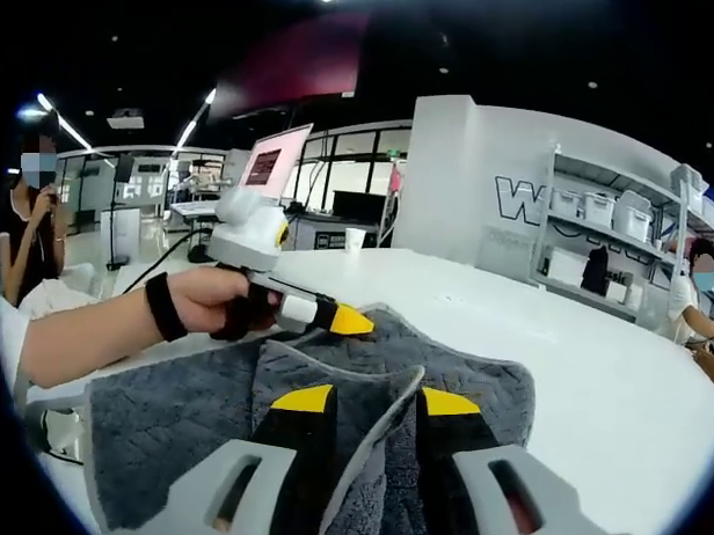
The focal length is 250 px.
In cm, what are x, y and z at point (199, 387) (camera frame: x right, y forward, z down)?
(-12.4, 14.4, 9.1)

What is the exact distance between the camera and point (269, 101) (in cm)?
54.1

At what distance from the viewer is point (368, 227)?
276.7cm

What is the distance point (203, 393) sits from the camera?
0.460 feet

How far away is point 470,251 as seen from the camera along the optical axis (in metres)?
2.388

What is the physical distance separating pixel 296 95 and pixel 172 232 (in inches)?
218.61

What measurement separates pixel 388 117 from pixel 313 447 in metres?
4.323

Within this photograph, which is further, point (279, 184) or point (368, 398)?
point (279, 184)

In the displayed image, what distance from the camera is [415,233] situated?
2.736 metres

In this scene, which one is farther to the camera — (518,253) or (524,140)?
(524,140)

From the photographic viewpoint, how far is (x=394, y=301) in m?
0.436

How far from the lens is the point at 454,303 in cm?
47.3

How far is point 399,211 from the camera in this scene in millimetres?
2841

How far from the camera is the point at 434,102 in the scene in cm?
238.0

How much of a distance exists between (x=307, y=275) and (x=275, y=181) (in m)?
0.288

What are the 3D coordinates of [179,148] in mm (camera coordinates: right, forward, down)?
(-4536, 4420, -3047)

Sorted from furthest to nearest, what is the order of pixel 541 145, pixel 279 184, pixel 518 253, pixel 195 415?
pixel 541 145 → pixel 518 253 → pixel 279 184 → pixel 195 415

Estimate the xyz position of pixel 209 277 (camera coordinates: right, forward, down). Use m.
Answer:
(-0.133, 0.191, 0.007)

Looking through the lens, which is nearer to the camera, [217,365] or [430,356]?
[217,365]

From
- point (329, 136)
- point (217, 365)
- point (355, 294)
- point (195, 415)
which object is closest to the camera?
point (195, 415)

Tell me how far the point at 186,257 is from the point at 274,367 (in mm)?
507

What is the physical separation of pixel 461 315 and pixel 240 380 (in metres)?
0.378

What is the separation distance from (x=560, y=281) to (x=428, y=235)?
59.63 inches
